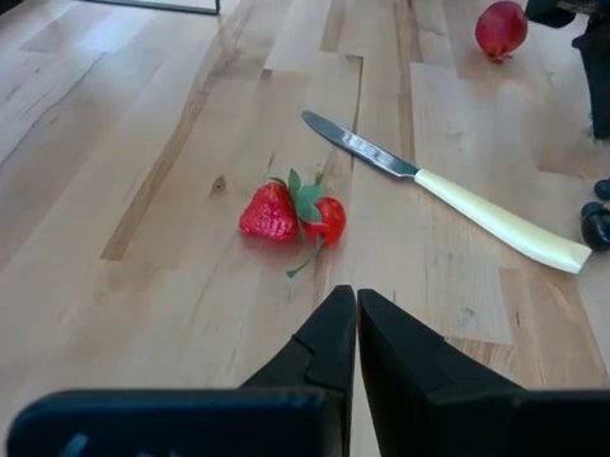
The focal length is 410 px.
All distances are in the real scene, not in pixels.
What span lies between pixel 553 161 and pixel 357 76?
0.572 ft

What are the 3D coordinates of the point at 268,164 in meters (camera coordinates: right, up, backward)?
(-0.024, 0.043, -0.281)

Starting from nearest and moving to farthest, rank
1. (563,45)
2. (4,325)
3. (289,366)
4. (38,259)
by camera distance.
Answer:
(289,366), (4,325), (38,259), (563,45)

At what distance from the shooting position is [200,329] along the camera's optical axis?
7.81 inches

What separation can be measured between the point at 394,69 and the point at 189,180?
22.3cm

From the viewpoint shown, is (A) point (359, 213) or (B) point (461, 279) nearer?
(B) point (461, 279)

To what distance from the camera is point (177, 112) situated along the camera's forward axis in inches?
12.46

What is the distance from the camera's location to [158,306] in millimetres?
206

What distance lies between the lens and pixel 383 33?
1.393 feet

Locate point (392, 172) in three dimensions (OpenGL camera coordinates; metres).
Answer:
(0.058, 0.038, -0.274)

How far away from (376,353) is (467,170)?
235 millimetres

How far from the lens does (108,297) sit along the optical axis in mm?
208

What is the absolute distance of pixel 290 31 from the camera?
1.375 ft

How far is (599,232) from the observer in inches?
9.04

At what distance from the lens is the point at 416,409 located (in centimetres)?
6.1

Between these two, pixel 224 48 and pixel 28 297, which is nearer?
pixel 28 297

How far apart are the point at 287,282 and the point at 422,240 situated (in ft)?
0.28

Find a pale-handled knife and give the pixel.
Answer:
(447, 191)
